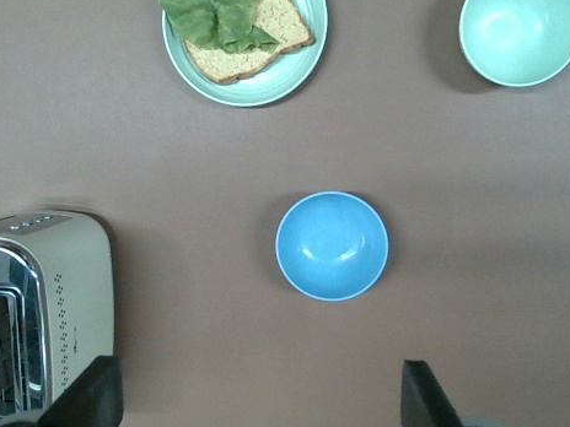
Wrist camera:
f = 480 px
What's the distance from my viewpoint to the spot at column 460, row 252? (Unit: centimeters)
61.5 cm
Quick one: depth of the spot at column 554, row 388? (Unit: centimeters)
63.0 cm
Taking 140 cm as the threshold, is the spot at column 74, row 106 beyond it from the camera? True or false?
false
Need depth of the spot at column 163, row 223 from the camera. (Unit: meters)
0.641 m
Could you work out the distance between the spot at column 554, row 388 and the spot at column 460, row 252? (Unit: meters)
0.228 m
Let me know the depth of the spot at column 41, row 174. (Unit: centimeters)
64.2 cm
